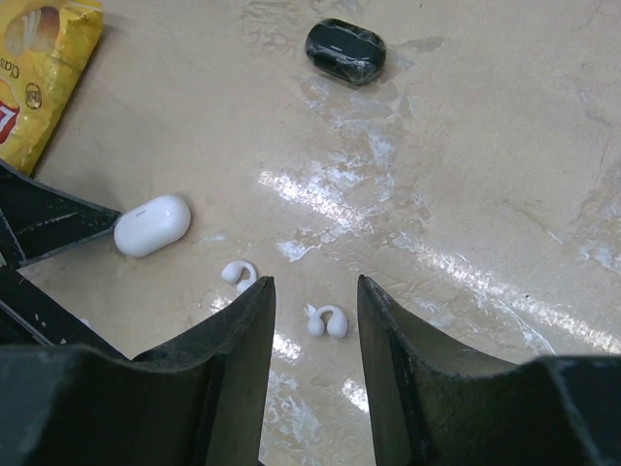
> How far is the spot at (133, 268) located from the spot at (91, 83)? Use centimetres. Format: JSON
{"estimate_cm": 20.5}
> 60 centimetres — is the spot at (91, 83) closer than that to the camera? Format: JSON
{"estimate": true}
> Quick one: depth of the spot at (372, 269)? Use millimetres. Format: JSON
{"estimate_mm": 268}
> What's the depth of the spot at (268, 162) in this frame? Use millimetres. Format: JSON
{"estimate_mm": 308}
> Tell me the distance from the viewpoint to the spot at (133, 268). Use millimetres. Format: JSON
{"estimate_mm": 322}
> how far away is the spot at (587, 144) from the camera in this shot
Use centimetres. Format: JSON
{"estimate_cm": 24.7}
